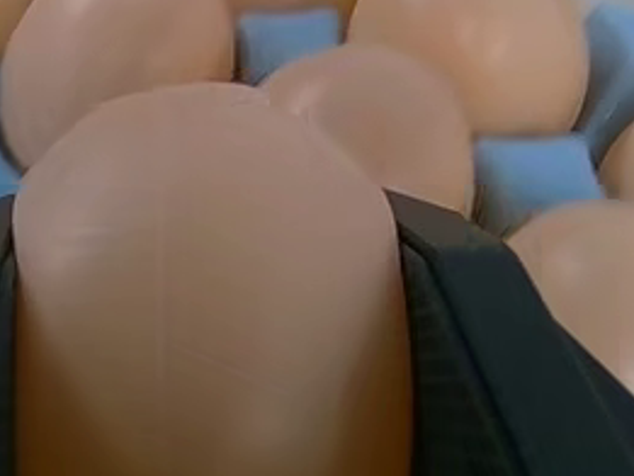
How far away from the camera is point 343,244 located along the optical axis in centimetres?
7.8

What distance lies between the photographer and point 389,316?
7.8cm

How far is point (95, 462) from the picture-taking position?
0.233 feet

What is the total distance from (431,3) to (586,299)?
0.062 meters

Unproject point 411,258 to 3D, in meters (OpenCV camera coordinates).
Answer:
(0.007, 0.002, 0.080)

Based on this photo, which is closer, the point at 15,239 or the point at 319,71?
the point at 15,239

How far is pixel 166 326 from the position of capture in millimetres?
71

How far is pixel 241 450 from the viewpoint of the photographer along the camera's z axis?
0.071 meters

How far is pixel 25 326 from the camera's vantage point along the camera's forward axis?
0.236 feet

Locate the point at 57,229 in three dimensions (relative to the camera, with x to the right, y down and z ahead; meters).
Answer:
(-0.021, -0.001, 0.076)

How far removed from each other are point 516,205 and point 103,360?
9.6 cm

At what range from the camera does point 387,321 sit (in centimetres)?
7.8

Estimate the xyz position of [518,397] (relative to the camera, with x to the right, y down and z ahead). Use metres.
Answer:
(0.013, 0.010, 0.066)

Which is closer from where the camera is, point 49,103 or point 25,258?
point 25,258

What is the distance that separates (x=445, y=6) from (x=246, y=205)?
97 mm

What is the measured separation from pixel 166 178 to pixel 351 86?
0.223 feet

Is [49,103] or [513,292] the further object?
[49,103]

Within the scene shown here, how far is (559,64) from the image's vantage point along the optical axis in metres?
0.166

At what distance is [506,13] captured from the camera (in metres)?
0.162

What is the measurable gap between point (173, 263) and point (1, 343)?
0.014m

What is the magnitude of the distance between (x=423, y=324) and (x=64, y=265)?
28mm
